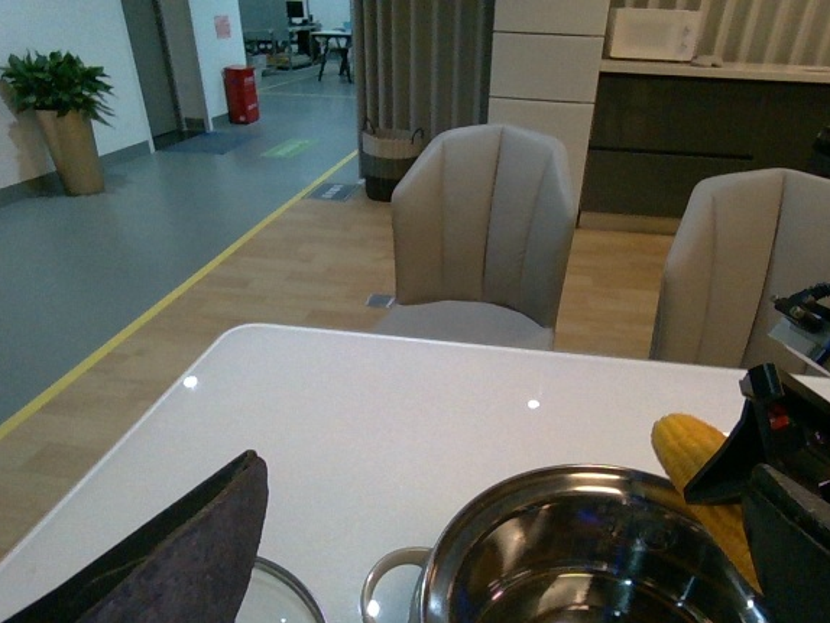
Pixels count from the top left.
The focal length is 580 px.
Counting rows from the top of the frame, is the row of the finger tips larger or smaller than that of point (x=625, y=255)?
larger

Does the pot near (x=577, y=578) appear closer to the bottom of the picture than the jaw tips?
yes

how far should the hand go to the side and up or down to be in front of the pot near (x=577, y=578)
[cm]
right by 8.2, down by 27.4

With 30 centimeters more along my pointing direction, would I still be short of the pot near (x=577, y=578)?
no

